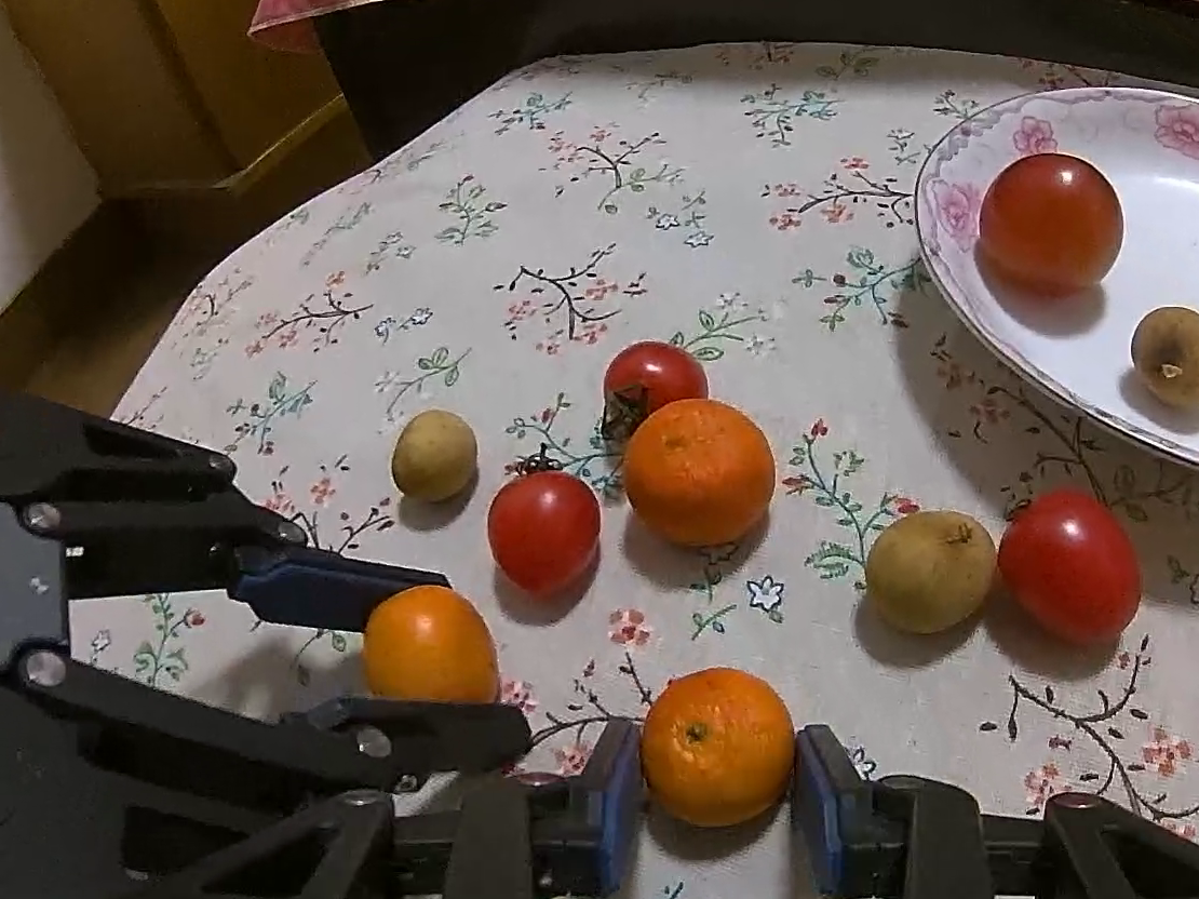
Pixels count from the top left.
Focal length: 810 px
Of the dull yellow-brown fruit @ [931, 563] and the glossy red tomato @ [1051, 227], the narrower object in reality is the dull yellow-brown fruit.
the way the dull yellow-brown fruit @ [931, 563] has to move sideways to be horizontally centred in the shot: left.
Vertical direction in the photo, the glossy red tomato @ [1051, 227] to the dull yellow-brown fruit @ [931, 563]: down.
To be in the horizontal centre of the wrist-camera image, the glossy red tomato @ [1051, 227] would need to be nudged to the left.
